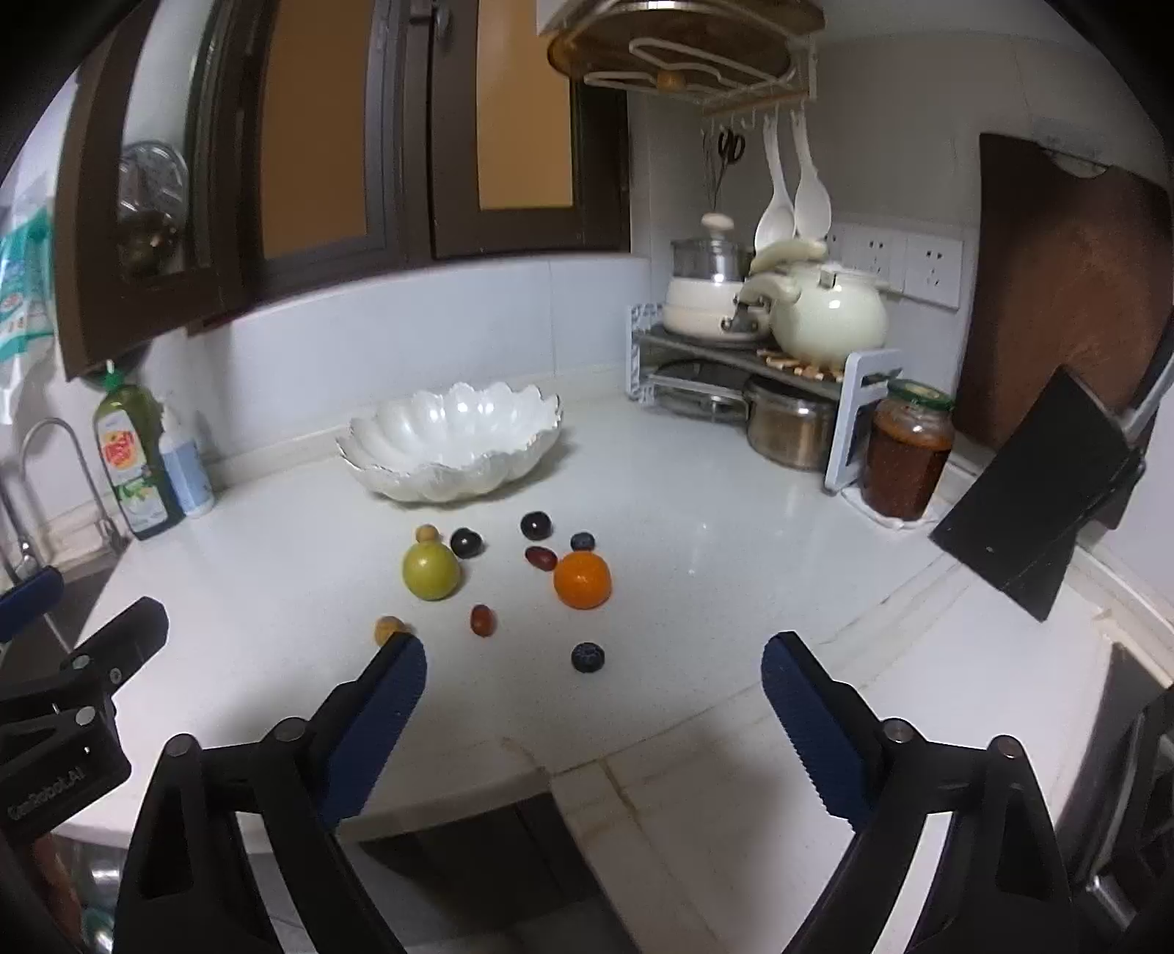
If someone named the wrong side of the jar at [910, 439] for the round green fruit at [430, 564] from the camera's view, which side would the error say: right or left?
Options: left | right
right
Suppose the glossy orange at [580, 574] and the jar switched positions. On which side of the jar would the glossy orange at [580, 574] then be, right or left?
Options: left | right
right
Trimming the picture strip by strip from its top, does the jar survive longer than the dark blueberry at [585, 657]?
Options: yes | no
no
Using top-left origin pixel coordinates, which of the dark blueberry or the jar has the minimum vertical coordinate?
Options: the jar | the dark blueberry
the jar
